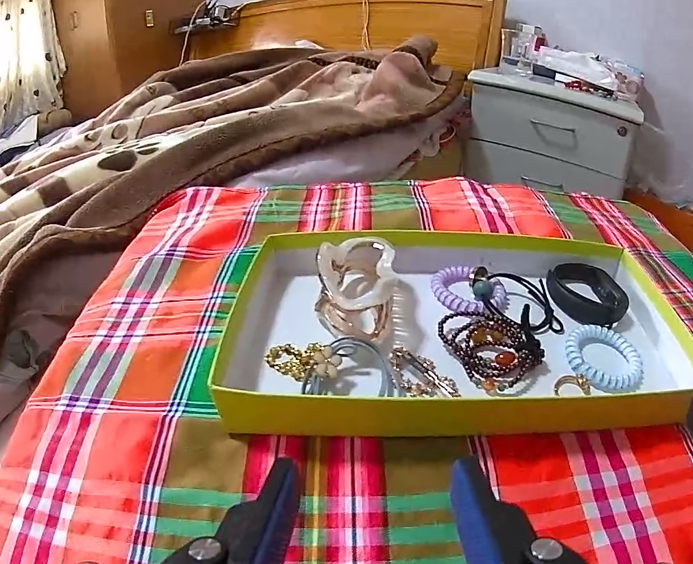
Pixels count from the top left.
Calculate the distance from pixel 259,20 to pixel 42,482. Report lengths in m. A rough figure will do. 1.87 m
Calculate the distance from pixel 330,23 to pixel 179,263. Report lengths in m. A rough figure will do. 1.43 m
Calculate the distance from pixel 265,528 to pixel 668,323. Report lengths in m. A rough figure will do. 0.28 m
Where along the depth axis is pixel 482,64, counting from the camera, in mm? 1146 mm
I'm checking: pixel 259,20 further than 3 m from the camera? Nope
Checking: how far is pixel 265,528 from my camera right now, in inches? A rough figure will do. 3 in
